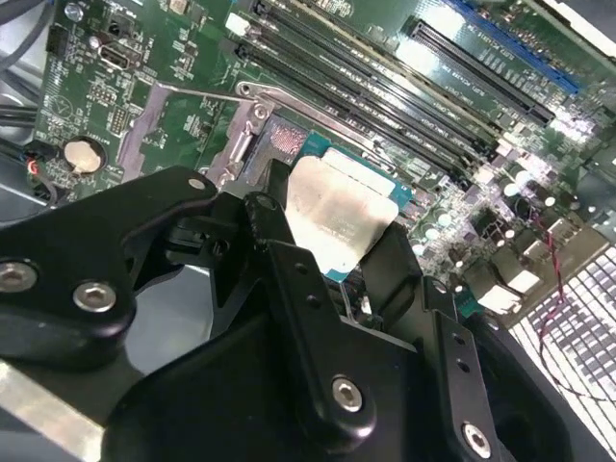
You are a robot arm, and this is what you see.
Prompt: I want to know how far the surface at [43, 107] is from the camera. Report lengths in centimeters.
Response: I'd say 20.9 cm.

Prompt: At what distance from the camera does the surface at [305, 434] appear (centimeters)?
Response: About 6.1 cm from the camera.

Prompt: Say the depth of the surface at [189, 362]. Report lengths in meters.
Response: Estimated at 0.065 m.

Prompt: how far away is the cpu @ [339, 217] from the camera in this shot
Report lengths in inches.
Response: 5.8 in.

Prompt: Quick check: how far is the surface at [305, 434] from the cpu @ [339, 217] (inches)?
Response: They're about 3.7 in apart.

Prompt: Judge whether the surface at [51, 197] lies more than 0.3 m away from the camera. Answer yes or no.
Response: No.

